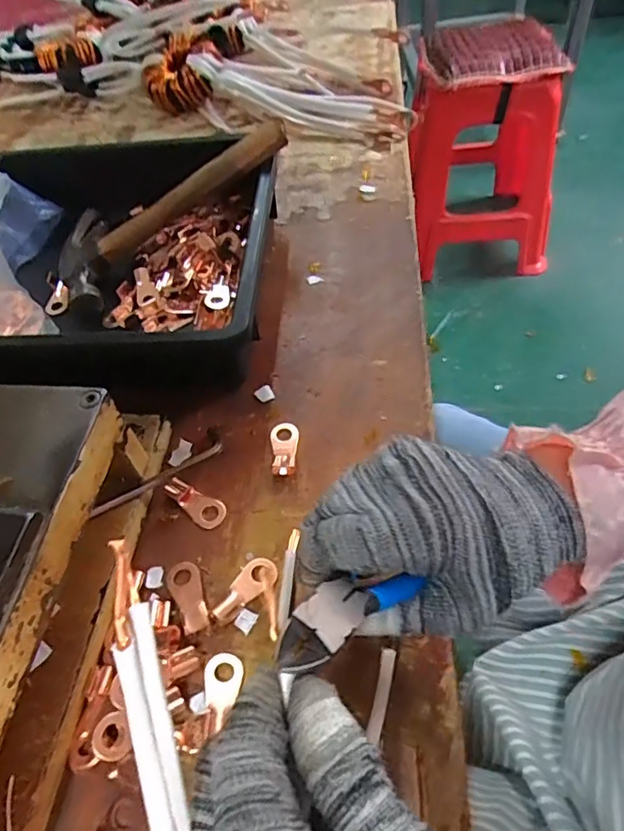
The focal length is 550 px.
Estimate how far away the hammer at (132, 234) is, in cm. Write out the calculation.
Edge pixels: (69, 301), (280, 123)
True size across the view ≈ 22.9 cm
Size in the image = sqrt((280 - 69)^2 + (301 - 123)^2) = 276 px
Depth = focal length * true size / size in the image = 550 * 22.9 / 276 = 45.6 cm
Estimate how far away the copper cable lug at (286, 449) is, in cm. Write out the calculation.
Edge pixels: (284, 422), (284, 476)
True size across the view ≈ 3.5 cm
Size in the image = 476 - 422 = 54 px
Depth = focal length * true size / size in the image = 550 * 3.5 / 54 = 35.6 cm
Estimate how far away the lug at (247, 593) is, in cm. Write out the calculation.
Edge pixels: (212, 615), (274, 563)
True size across the view ≈ 4.4 cm
Size in the image = sqrt((274 - 212)^2 + (615 - 563)^2) = 81 px
Depth = focal length * true size / size in the image = 550 * 4.4 / 81 = 29.9 cm
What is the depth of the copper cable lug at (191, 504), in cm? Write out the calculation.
Edge pixels: (163, 488), (224, 520)
True size across the view ≈ 4.2 cm
Size in the image = sqrt((224 - 163)^2 + (520 - 488)^2) = 69 px
Depth = focal length * true size / size in the image = 550 * 4.2 / 69 = 33.5 cm
